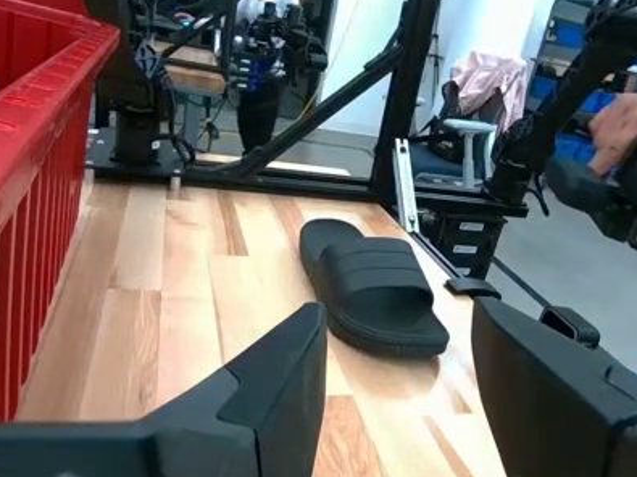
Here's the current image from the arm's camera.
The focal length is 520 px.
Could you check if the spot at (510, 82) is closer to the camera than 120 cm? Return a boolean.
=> false
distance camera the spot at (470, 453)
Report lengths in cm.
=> 35.0
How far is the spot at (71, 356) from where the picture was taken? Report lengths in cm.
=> 37.8
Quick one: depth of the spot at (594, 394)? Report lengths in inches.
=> 2.5
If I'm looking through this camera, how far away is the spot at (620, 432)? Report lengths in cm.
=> 5.6
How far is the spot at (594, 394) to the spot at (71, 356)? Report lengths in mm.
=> 381
